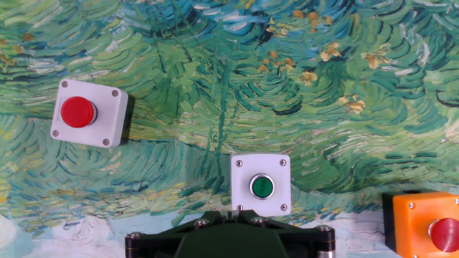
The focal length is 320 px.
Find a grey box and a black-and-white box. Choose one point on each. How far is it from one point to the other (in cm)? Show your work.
Grey box: pixel (261, 184), depth ≈ 37.1 cm
Black-and-white box: pixel (89, 113), depth ≈ 35.9 cm
Gap in the image plane ≈ 20.8 cm
Depth gap = 37.1 - 35.9 = 1.2 cm
Straight-line distance = sqrt(gap in the image plane^2 + depth gap^2) = sqrt(20.8^2 + 1.2^2) = 20.8 cm
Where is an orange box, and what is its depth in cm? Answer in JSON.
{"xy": [426, 223], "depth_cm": 39.8}
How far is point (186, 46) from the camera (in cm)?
45.3
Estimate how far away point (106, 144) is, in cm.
38.4
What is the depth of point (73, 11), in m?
0.447
